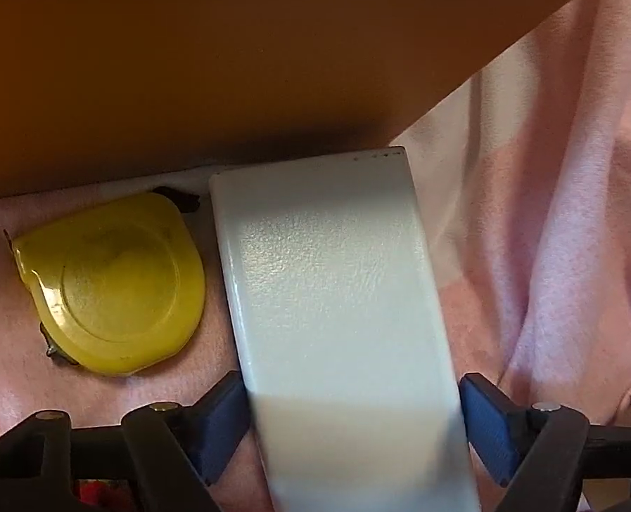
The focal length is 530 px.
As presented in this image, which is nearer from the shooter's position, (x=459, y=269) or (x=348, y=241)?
(x=348, y=241)

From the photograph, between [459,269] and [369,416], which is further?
[459,269]

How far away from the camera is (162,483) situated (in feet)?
0.241

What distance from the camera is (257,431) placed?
0.128m

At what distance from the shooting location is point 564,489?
68mm

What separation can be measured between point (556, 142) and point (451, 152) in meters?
0.036

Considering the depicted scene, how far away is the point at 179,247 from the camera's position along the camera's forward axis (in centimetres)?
13.8

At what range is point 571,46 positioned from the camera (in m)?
0.146

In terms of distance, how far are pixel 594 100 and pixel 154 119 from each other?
0.118 meters

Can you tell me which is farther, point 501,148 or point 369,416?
point 501,148

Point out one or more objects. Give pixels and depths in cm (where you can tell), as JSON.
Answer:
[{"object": "orange storage box", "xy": [147, 36]}, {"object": "long white box", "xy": [330, 281], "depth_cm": 13.4}, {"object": "yellow tape measure", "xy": [115, 281], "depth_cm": 13.1}]

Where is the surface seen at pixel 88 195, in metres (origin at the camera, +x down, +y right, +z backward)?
(-0.017, -0.065, -0.141)

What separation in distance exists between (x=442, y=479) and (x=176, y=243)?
9.4cm

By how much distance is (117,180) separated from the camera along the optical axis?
14.4cm

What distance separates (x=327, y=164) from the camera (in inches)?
5.41

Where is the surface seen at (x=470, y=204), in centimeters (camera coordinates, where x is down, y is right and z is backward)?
(-1.7, 5.1, -16.8)

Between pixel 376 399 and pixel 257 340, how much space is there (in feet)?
0.110

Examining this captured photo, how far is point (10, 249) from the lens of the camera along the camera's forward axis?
0.131 metres
